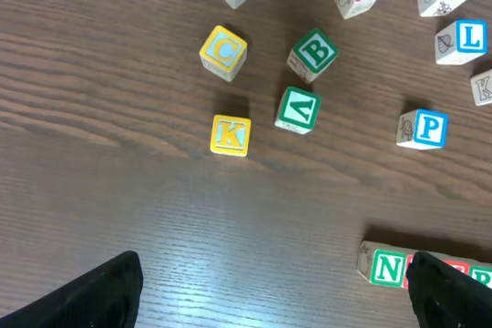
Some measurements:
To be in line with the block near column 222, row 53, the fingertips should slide 0.040 m left.
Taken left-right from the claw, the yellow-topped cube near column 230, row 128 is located 0.033 m left.
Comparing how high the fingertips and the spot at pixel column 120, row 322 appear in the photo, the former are higher.
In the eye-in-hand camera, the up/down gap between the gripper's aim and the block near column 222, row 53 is 0.047 m up.
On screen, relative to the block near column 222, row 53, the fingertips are lower.
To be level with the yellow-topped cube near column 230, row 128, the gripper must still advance 0.158 m.
